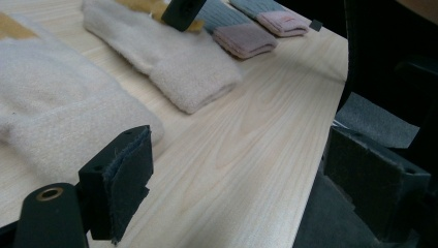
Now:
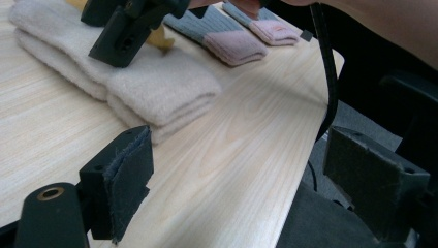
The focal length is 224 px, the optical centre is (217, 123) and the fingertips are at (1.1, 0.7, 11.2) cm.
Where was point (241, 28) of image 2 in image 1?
[249, 21]
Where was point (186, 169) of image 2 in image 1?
[203, 162]
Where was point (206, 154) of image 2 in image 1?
[221, 146]
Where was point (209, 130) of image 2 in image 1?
[223, 123]
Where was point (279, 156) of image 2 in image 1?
[295, 146]
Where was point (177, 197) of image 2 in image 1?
[195, 189]
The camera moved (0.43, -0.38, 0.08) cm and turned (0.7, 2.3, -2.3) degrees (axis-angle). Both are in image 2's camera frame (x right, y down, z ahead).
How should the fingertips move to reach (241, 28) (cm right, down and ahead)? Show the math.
Match in image 1: (249, 21)
Lens distortion: small
Without the rotation = (249, 21) rotated by (-0.7, -2.3, 2.3) degrees = (244, 26)
Shift in x = 244 − 241 = 3 px, too small to triangulate
Estimated depth ≈ 31.5 cm
Right of the camera = (x − centre x) × depth ÷ focal length = (241 − 217) × 31.5 ÷ 224 = 3.4 cm
Down from the camera = (y − centre y) × depth ÷ focal length = (28 − 123) × 31.5 ÷ 224 = -13.4 cm
From the fingertips = (right, down, depth) − fingertips = (3.4, -13.4, 31.5) − (1.1, 0.7, 11.2) = (2.3, -14.1, 20.3) cm
If I closed now, would that point be between the fingertips? no
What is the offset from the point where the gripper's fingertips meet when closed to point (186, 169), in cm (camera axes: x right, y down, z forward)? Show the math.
Match in image 1: (203, 162)
Lens distortion: small
Without the rotation = (203, 162) rotated by (-0.7, -2.3, 2.3) degrees = (192, 164)
Shift in x = 192 − 186 = 6 px, too small to triangulate
Estimated depth ≈ 16.0 cm
Right of the camera = (x − centre x) × depth ÷ focal length = (186 − 217) × 16.0 ÷ 224 = -2.2 cm
Down from the camera = (y − centre y) × depth ÷ focal length = (169 − 123) × 16.0 ÷ 224 = 3.3 cm
From the fingertips = (right, down, depth) − fingertips = (-2.2, 3.3, 16.0) − (1.1, 0.7, 11.2) = (-3.3, 2.6, 4.8) cm
If I closed now, would that point be between the fingertips? no
